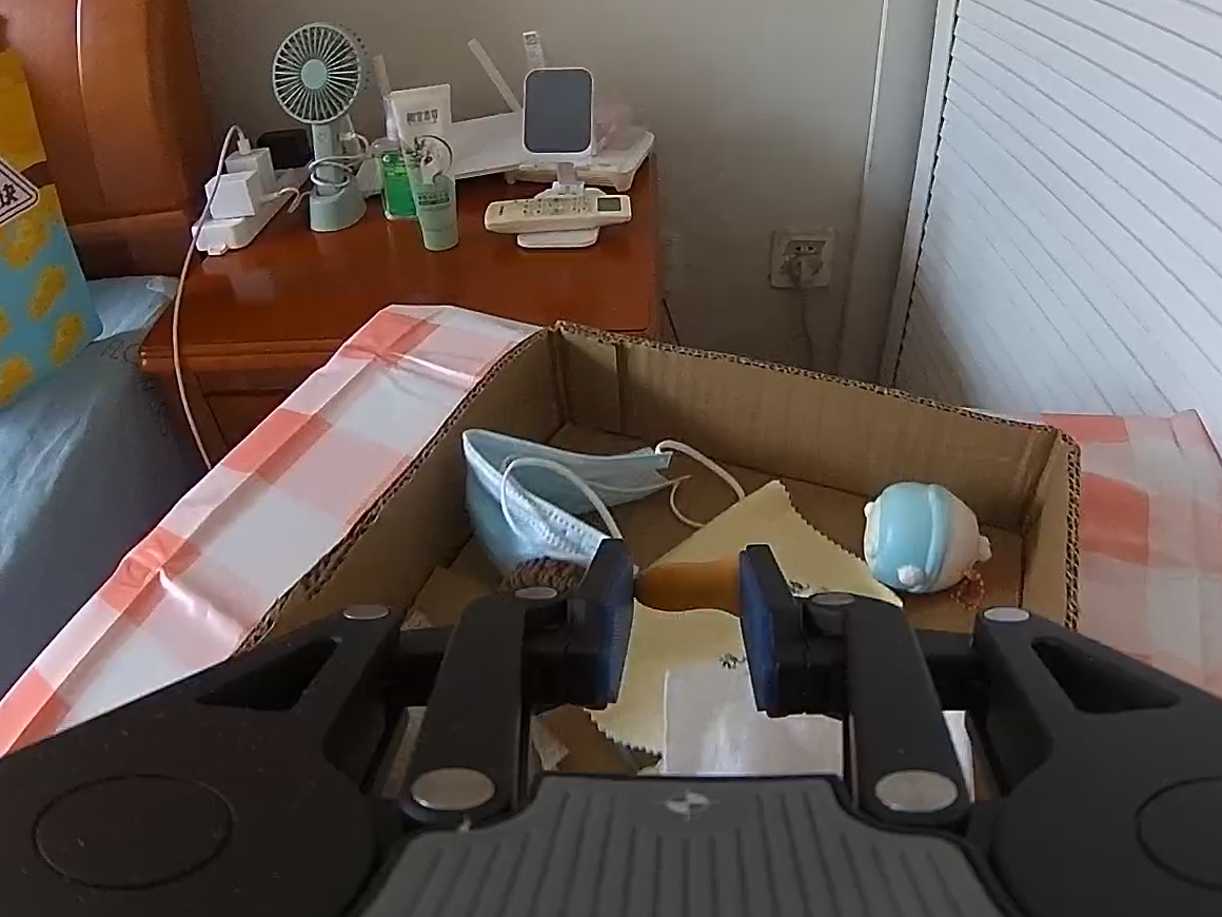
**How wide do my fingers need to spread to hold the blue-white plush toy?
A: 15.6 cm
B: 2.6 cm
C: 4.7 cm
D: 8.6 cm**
C: 4.7 cm

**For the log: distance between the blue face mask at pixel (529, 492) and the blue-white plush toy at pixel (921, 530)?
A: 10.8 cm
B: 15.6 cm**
B: 15.6 cm

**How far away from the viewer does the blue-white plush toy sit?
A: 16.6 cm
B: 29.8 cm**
B: 29.8 cm

